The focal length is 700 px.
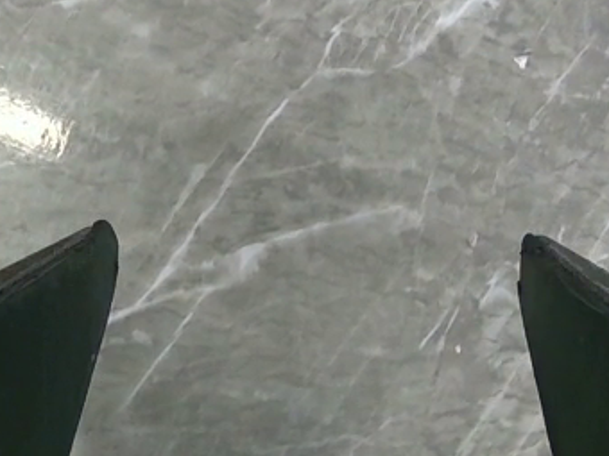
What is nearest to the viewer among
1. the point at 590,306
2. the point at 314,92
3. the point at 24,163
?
the point at 590,306

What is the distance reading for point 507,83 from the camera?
370mm

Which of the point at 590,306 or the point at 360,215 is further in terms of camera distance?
the point at 360,215

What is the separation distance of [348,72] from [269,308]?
0.118m

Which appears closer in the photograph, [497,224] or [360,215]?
[360,215]

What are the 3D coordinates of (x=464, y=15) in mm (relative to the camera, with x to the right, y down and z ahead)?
(85, -113, 359)

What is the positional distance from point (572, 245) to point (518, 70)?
0.102 meters

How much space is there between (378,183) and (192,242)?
9.5 centimetres

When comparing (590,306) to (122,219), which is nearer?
(590,306)

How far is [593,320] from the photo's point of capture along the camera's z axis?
0.104 metres

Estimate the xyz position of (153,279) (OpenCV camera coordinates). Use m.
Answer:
(-0.063, 0.021, 0.303)

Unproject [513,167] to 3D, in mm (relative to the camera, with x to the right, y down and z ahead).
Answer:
(112, -33, 371)

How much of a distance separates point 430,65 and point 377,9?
4.0cm

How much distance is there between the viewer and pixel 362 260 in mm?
339

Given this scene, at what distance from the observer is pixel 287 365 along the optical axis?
1.068ft

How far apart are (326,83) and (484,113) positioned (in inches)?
3.59

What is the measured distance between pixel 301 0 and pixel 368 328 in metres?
0.159

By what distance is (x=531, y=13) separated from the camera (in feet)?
1.231

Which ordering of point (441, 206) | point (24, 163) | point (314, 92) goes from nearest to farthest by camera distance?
point (24, 163)
point (314, 92)
point (441, 206)

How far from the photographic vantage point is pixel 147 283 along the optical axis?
30.2 centimetres

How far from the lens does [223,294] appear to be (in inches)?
12.36

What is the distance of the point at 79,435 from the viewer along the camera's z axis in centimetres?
29.4

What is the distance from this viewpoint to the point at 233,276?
0.316m
